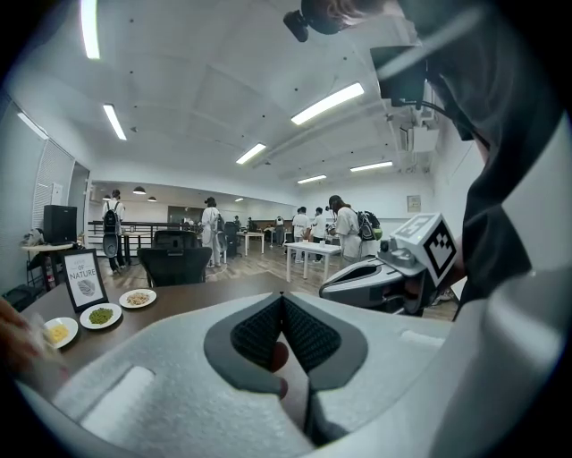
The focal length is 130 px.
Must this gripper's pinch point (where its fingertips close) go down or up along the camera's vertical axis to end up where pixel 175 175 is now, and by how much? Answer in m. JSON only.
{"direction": "up", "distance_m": 1.624}

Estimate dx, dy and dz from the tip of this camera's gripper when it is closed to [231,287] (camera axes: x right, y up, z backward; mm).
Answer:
(-264, -250, -502)

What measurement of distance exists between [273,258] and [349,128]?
14.615 feet

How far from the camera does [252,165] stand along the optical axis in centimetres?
494.2

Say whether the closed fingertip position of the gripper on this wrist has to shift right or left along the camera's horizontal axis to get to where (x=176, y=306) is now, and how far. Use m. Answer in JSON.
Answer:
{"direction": "left", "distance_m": 0.402}

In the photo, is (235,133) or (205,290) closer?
(205,290)

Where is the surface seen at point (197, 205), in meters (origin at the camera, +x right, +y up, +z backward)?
(-3.607, 0.889, -5.108)

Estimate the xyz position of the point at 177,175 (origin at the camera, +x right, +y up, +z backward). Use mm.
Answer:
(-3281, 1578, -3442)

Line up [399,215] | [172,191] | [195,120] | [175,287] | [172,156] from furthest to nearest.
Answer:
[172,191] > [399,215] > [172,156] > [195,120] > [175,287]

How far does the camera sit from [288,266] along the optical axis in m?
2.452

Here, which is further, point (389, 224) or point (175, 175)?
point (389, 224)

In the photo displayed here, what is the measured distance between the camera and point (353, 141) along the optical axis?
3.212m

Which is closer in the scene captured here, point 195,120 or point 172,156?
point 195,120

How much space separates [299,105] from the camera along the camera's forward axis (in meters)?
2.363

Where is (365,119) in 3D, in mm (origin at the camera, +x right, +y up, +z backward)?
(1869, 2439, -2320)

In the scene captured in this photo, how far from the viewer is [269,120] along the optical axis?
287.6 cm

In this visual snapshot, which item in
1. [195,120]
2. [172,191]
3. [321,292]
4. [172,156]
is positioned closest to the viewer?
[321,292]

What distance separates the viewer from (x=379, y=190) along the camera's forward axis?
433.1 centimetres

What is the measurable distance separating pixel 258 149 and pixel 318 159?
2.424 m

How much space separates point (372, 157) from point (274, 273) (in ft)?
15.340

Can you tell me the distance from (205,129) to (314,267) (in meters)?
4.975

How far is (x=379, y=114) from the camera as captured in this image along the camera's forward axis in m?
2.025

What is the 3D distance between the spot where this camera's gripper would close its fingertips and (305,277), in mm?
2976

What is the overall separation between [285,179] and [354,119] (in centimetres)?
386.6

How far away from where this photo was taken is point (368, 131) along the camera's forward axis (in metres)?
2.657

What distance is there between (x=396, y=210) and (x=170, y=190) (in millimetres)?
8563

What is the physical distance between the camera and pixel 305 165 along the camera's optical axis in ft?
16.158
